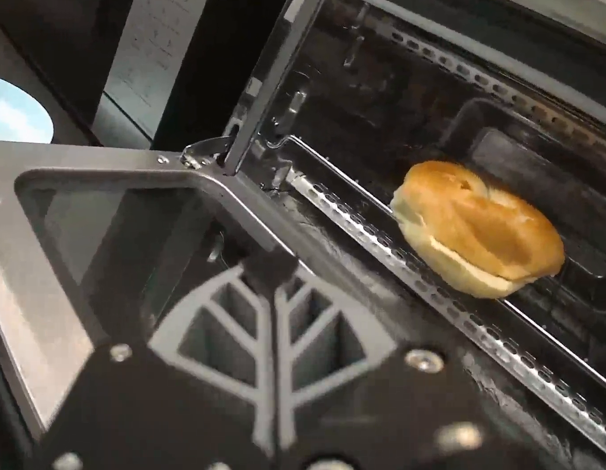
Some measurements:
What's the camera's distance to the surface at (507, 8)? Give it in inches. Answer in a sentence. From the viewpoint of this photo, the surface at (507, 8) is 7.6 inches away.
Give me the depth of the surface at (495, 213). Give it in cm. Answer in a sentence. The surface at (495, 213) is at a depth of 20.8 centimetres.
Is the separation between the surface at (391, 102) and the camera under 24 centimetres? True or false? false
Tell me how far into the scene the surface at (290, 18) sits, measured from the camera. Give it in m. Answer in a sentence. The distance from the camera to the surface at (290, 18) is 0.274 metres.
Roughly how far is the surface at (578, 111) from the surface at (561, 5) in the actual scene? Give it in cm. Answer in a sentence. Measured in 3D, the distance from the surface at (578, 111) to the surface at (561, 5) is 6.0 centimetres.
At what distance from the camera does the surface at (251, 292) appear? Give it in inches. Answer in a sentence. The camera is separated from the surface at (251, 292) by 3.7 inches.
